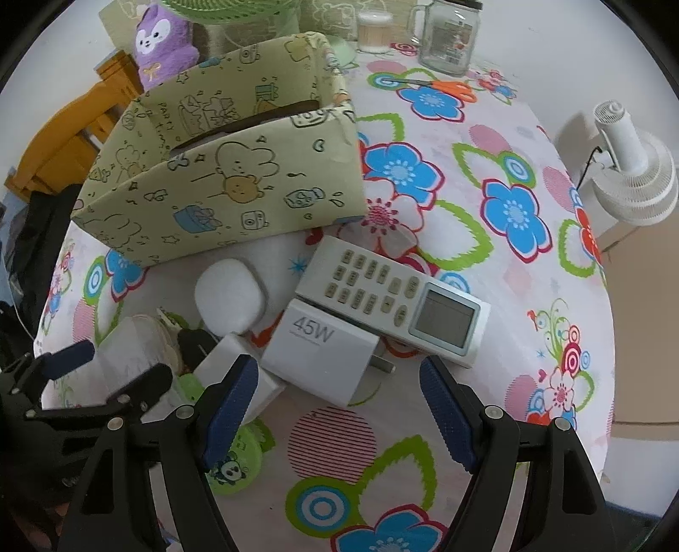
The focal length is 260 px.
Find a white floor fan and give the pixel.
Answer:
(632,178)

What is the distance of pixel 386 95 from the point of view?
243mm

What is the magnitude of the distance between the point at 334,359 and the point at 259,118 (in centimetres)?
23.8

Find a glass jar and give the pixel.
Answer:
(449,38)

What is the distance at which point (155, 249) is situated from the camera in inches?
6.57

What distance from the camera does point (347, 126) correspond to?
10.3cm

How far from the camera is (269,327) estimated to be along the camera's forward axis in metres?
0.175

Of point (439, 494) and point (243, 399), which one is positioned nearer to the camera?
point (243, 399)

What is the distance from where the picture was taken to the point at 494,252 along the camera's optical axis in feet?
0.589

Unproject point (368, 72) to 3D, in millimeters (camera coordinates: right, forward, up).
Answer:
(42, 264, 299)

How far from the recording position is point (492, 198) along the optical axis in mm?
194

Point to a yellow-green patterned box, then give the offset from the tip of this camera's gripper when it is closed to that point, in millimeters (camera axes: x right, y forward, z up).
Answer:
(229, 187), offset (-59, -6, 92)

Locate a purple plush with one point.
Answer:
[163, 43]

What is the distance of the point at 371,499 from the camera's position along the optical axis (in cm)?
13.6

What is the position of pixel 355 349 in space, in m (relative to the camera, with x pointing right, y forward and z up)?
(0.010, 0.142, -0.032)

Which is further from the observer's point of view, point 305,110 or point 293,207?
point 305,110

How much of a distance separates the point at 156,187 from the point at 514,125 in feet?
1.247

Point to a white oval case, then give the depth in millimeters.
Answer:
[231,297], 166 millimeters

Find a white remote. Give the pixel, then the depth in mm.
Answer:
(394,301), 154 mm

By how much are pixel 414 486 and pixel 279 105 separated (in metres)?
0.338

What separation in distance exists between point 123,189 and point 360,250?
0.499 feet

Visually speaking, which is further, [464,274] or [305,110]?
[305,110]

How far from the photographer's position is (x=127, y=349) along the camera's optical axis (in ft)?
0.520
